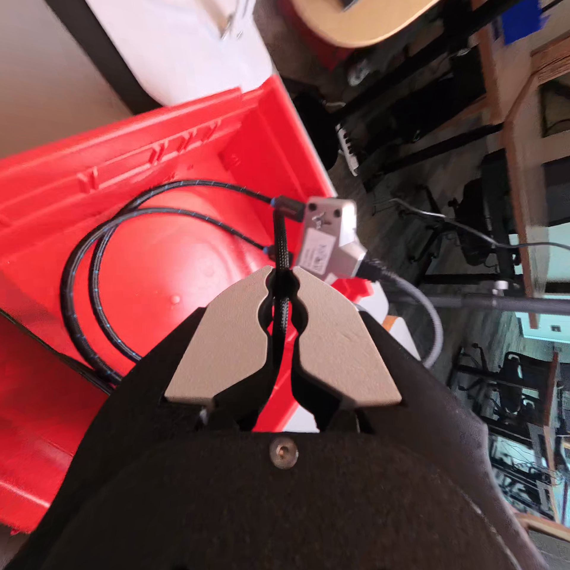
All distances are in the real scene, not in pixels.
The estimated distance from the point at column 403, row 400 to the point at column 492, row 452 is 528.6 centimeters.
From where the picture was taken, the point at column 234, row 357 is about 7.4 centimeters away.
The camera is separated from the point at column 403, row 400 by 6.4 centimeters.
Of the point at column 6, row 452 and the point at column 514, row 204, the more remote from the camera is the point at column 514, row 204.
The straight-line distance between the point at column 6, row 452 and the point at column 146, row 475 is 19.3 centimeters.
